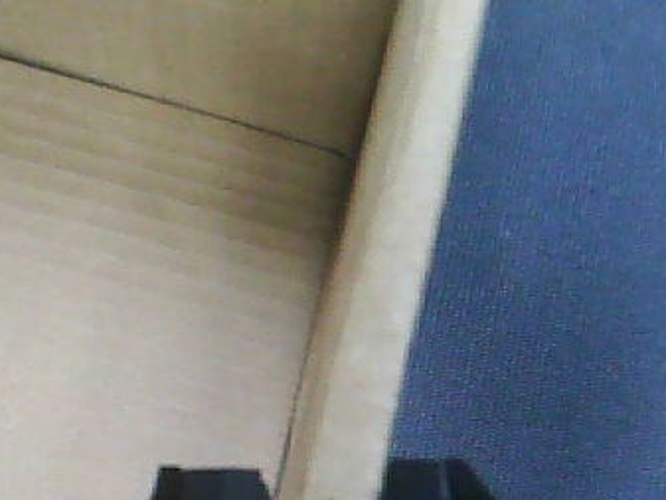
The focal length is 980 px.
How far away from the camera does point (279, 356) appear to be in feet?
0.939

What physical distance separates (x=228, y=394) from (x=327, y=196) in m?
0.071

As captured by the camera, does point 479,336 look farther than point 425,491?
Yes

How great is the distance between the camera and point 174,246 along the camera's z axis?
0.290m

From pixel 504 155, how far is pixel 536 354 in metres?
0.075

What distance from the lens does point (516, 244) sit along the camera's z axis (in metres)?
0.355

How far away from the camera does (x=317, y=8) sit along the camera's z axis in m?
0.204

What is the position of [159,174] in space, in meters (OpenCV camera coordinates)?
(-0.053, -0.023, 0.295)

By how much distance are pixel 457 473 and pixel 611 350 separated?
0.856 ft

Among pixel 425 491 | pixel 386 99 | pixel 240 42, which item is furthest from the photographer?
pixel 240 42

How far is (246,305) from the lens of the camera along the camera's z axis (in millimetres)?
288

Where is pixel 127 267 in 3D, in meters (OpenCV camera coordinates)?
(-0.061, 0.005, 0.287)

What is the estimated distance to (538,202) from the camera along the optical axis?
1.190 ft

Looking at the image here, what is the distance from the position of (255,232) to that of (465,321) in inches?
3.42

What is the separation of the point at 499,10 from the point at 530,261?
10.2 centimetres

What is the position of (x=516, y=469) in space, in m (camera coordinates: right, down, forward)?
(0.062, 0.074, 0.332)

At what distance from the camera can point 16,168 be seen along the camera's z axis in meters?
0.294

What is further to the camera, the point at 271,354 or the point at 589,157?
the point at 589,157

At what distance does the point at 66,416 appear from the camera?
27.3 cm

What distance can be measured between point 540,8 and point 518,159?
6.5 centimetres

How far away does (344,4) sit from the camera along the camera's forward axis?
19.6cm

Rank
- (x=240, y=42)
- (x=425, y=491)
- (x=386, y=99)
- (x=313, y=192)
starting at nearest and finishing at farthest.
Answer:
(x=425, y=491) → (x=386, y=99) → (x=240, y=42) → (x=313, y=192)

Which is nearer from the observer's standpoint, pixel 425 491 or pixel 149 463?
pixel 425 491
